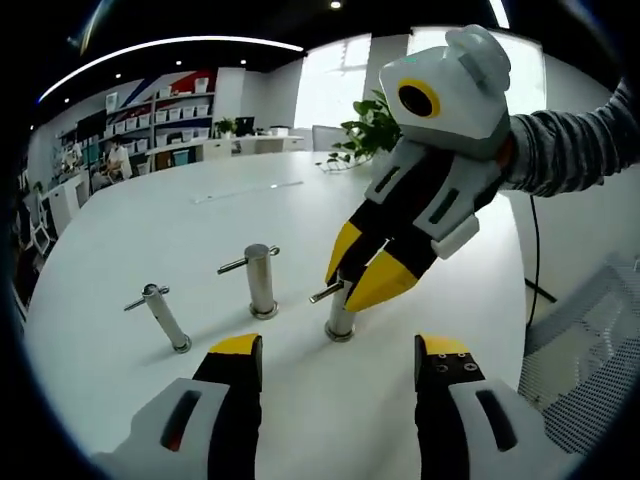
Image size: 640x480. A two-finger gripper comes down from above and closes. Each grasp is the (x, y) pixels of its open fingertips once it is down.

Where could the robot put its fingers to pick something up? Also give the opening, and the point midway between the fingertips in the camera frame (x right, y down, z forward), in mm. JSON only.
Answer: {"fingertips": [[208, 296], [295, 274]], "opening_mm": 75, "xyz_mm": [-63, 32, 156]}

